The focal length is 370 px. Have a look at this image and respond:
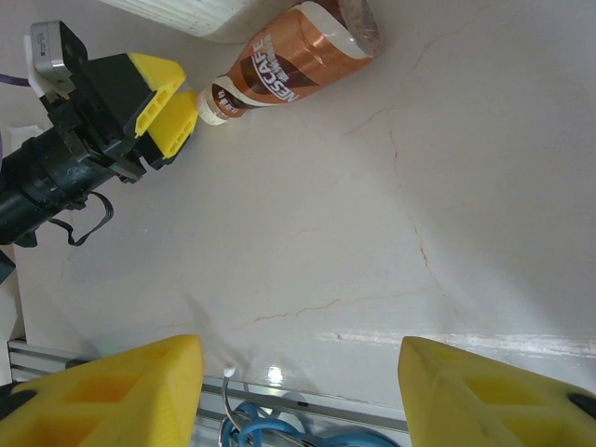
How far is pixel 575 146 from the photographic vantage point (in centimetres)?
21.2

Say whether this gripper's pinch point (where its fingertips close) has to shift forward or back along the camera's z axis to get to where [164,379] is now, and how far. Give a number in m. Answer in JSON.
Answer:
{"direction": "back", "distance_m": 0.024}

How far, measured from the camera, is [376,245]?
0.280 metres

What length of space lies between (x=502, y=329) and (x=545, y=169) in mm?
105

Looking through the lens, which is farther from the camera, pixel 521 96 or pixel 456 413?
pixel 521 96

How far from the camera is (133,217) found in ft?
1.433

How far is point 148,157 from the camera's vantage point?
0.331m

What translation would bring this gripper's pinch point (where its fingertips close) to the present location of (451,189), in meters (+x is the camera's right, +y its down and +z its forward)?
(0.105, -0.057, 0.156)

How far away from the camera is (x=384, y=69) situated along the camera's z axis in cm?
26.7

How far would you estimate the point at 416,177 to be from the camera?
26.1cm

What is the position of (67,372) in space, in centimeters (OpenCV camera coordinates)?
(-4.5, 2.9, 7.2)

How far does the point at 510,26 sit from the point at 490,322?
7.44 inches

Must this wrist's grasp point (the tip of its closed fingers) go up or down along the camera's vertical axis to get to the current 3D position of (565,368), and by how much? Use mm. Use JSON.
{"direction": "down", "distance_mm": 55}

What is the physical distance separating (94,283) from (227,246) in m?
0.254

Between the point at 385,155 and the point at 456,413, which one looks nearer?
the point at 456,413

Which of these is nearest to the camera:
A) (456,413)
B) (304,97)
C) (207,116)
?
(456,413)

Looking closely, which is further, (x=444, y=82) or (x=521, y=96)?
(x=444, y=82)

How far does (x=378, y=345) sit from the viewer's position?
28.6 cm

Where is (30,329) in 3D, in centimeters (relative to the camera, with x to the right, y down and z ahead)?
(-44.9, 17.8, 61.2)

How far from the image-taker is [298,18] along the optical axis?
0.229 m

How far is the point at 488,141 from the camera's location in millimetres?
235

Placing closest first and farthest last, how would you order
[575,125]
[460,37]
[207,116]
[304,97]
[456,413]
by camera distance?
[456,413]
[575,125]
[460,37]
[304,97]
[207,116]

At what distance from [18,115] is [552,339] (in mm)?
733

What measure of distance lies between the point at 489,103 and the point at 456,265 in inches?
4.27

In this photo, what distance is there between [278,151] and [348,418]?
23.5cm

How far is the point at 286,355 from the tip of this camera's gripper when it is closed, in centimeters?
25.6

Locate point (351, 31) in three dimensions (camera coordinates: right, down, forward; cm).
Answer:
(3.5, -12.3, 23.2)
